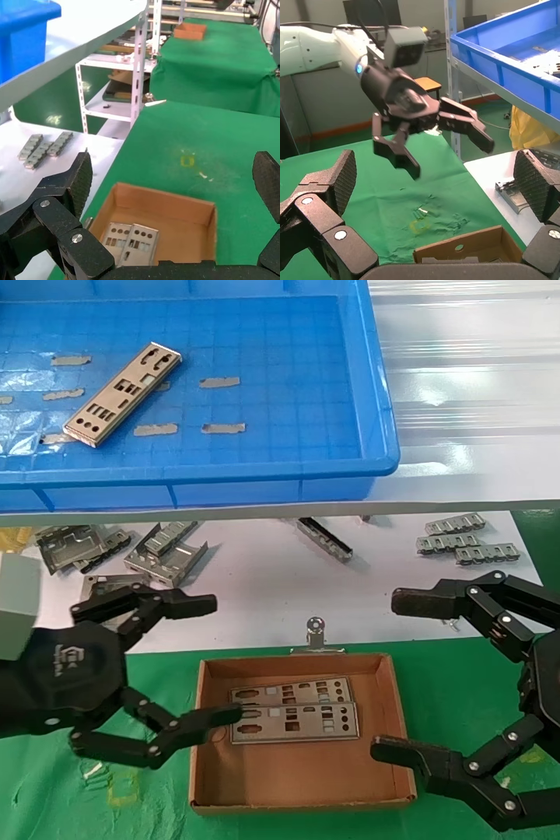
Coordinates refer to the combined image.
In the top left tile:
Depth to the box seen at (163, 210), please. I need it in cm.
44.4
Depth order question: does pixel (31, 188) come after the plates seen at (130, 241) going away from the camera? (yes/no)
yes
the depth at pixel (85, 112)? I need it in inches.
65.4
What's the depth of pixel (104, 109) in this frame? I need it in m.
1.668
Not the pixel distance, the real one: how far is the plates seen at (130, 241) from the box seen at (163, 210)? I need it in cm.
7.9
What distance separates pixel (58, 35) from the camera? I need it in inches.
14.2
